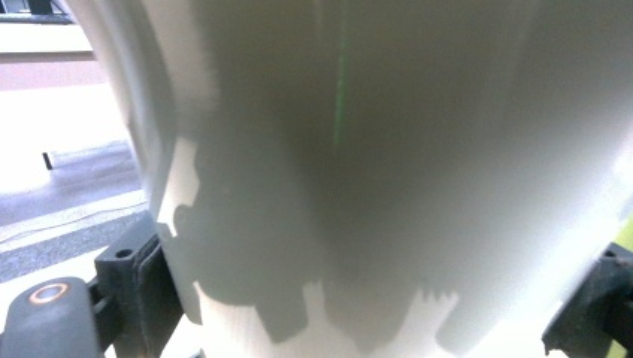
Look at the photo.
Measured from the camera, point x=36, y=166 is 174.6 cm away.
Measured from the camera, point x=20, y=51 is 106.4 cm away.
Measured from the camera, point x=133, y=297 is 6.4 cm away.
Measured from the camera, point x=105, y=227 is 137.4 cm away.
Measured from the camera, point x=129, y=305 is 6.5 cm away.
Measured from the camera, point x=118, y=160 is 188.2 cm away.
